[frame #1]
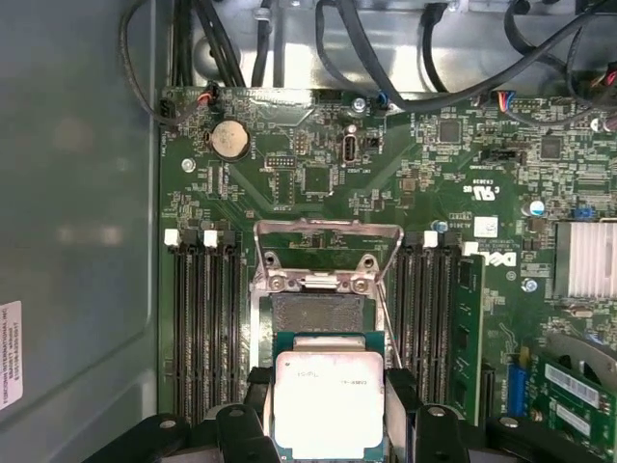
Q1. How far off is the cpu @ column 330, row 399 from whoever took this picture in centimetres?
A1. 14.5 cm

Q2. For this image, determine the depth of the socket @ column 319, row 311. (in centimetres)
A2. 21.5 cm

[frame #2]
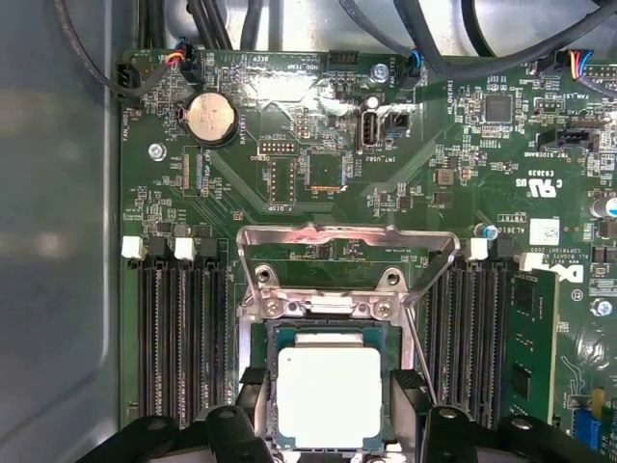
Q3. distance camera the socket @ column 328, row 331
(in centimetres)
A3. 15.9 cm

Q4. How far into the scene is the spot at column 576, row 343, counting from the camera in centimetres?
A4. 16.8 cm

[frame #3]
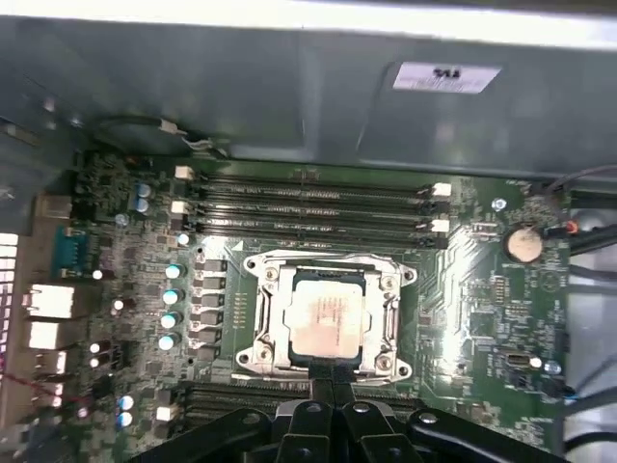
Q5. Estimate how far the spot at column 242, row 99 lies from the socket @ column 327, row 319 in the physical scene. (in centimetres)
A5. 12.9 cm

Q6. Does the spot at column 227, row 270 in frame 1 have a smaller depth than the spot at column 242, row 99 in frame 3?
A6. no

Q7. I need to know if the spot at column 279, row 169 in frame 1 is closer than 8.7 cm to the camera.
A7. no

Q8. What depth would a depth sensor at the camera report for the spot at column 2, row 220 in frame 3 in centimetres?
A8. 18.7 cm

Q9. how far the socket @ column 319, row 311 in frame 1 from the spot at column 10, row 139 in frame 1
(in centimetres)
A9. 15.7 cm

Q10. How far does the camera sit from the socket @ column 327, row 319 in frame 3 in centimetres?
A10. 22.1 cm

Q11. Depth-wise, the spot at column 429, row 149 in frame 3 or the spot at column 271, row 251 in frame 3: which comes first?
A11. the spot at column 429, row 149 in frame 3

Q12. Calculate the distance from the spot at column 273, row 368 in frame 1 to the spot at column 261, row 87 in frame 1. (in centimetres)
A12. 16.2 cm

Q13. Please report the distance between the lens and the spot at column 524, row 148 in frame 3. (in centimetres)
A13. 18.4 cm

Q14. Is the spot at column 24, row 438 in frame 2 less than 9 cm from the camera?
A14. no

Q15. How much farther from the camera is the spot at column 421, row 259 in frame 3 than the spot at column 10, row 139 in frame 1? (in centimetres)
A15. 12.6 cm

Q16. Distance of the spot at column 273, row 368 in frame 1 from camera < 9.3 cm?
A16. no

